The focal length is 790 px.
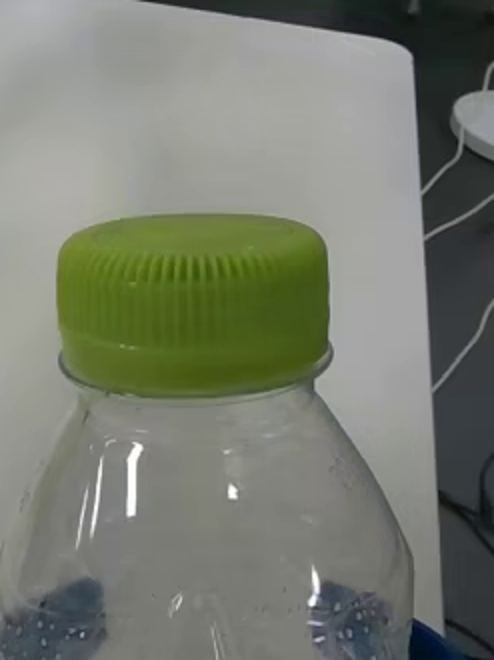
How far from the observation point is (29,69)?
68.9 centimetres

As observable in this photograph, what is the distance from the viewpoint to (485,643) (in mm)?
1125

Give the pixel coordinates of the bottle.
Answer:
(207,603)

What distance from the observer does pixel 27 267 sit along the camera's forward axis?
0.475 meters

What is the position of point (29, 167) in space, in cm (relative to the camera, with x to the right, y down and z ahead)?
(-15.7, -11.7, 56.3)

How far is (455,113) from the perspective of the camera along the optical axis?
2401 mm

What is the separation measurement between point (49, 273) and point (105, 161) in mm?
142

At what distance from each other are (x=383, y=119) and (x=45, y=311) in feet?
1.243

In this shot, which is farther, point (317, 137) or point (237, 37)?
point (237, 37)

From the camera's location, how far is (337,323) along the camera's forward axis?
0.471m

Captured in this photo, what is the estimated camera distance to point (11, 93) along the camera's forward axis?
2.137 ft

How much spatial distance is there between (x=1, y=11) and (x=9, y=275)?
434 mm

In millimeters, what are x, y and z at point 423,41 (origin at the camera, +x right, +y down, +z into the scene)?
(655, -1079, 3014)

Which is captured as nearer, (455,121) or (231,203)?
(231,203)

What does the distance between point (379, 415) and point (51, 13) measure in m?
0.585

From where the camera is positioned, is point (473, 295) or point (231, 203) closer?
point (231, 203)

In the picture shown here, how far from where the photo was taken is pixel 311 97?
71.1 centimetres

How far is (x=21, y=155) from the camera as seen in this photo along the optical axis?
577 millimetres
